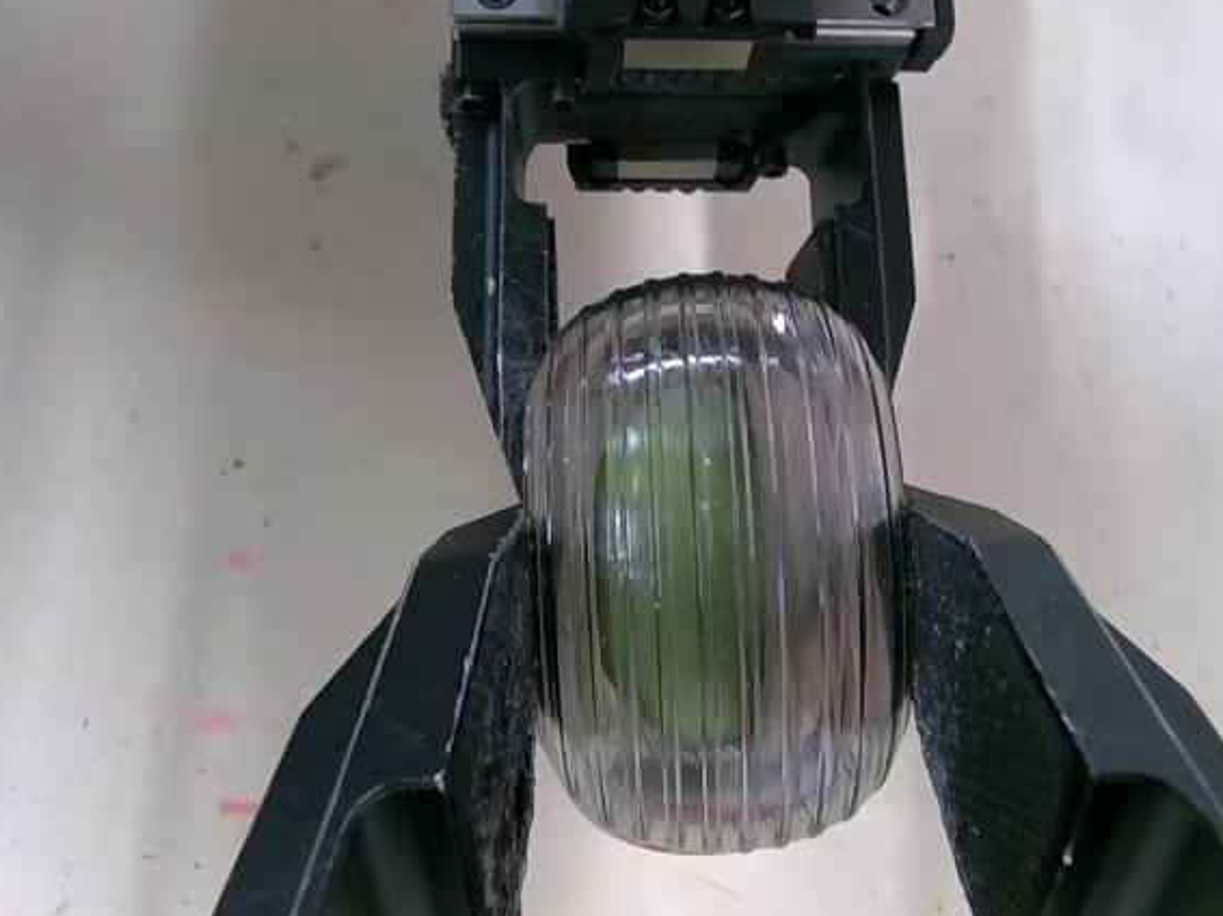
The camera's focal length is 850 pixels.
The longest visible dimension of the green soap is 4cm.
